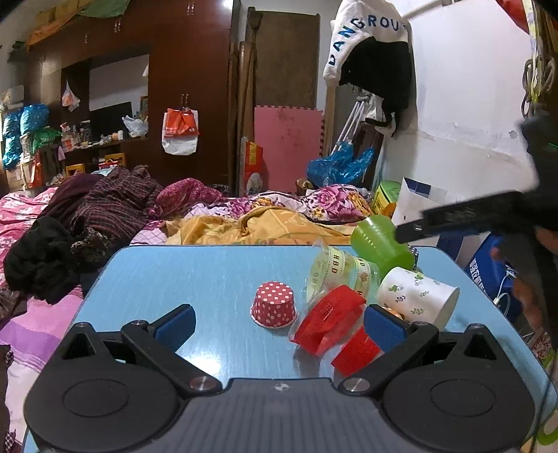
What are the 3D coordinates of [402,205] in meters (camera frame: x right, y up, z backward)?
(0.436, 0.151, -0.841)

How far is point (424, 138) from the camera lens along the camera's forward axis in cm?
100.7

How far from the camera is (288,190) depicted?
278.4cm

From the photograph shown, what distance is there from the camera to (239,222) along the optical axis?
3.441 feet

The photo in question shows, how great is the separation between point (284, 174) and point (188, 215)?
1.774 m

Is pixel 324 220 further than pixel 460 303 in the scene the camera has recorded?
Yes

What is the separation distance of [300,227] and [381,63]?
3.131ft

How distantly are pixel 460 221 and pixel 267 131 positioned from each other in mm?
2632

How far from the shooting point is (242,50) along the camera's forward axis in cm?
204.2

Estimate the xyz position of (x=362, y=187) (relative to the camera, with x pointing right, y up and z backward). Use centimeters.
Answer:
(48.7, 35.4, -143.7)

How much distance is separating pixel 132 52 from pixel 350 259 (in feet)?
9.771

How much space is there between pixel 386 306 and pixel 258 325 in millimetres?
139

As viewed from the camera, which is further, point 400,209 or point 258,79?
point 258,79

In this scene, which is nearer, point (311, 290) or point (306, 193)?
point (311, 290)

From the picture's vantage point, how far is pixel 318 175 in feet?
4.914

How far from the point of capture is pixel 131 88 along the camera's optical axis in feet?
7.022

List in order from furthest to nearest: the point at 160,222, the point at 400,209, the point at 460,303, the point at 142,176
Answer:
the point at 142,176 > the point at 160,222 > the point at 400,209 > the point at 460,303

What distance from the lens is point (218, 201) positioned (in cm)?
124.4

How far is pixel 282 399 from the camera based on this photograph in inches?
2.13

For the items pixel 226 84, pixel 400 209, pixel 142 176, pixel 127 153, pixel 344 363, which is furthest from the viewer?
pixel 127 153

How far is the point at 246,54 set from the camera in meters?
2.071

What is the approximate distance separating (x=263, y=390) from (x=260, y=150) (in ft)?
8.446

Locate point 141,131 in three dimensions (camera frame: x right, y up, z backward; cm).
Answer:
(-133.8, 114.6, -210.7)
